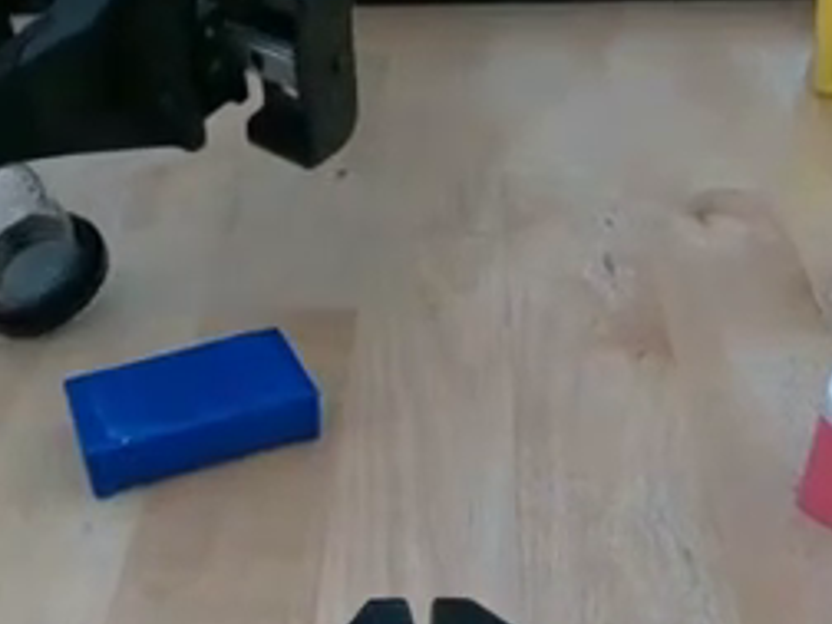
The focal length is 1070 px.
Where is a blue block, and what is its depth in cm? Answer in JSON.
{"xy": [189, 407], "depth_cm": 27.4}
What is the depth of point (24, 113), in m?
0.275
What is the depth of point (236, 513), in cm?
26.7
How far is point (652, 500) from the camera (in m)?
0.261
